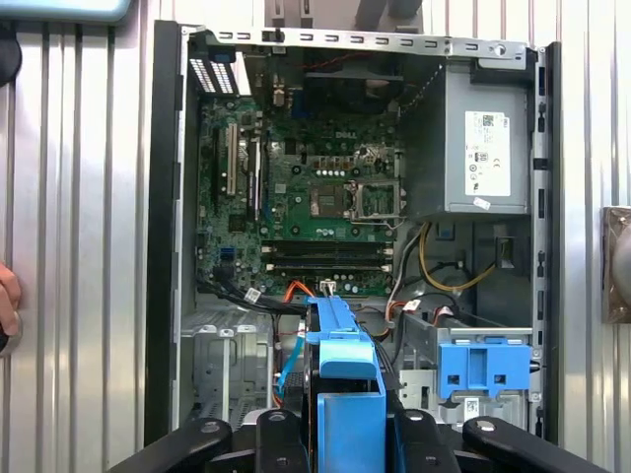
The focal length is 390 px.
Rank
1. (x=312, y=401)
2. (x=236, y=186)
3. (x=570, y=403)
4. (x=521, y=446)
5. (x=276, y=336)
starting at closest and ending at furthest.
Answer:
(x=521, y=446), (x=312, y=401), (x=276, y=336), (x=236, y=186), (x=570, y=403)

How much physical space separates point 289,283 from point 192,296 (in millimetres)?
115

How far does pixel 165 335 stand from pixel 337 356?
238mm

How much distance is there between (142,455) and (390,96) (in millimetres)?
389

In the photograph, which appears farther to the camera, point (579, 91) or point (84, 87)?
point (579, 91)

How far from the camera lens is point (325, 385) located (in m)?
0.13

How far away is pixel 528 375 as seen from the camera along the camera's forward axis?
34.3 cm

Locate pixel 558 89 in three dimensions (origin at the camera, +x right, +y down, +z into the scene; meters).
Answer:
(0.220, -0.136, 0.346)

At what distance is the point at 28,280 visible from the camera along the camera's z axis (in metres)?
0.48

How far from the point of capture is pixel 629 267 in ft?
1.65

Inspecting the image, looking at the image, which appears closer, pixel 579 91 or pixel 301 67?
pixel 301 67

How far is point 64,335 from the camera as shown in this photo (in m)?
0.48

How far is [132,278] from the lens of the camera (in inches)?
19.27

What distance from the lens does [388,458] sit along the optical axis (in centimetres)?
11.6

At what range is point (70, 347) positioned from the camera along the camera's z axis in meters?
0.48

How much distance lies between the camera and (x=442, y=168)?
363 millimetres

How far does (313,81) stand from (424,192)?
0.522 ft

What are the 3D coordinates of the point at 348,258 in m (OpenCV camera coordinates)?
(0.043, 0.022, 0.480)

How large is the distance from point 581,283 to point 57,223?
0.69m

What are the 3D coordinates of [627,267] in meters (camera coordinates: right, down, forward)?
(0.409, 0.035, 0.503)

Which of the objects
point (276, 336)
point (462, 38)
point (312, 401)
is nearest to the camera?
point (312, 401)

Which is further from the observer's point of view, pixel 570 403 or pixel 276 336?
pixel 570 403

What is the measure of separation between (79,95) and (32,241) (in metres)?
0.19
